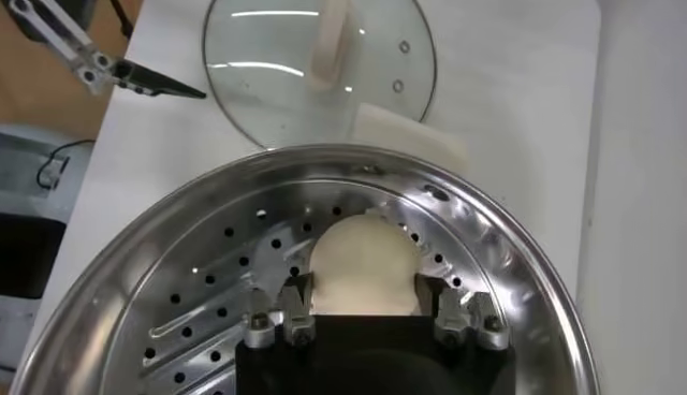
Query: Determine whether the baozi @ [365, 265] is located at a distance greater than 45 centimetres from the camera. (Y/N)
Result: N
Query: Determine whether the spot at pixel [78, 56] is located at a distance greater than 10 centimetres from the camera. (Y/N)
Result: Y
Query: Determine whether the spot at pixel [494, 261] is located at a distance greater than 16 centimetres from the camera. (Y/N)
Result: Y
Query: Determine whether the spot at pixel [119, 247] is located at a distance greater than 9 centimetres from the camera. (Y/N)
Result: Y
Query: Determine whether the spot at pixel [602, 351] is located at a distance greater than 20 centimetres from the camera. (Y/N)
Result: Y
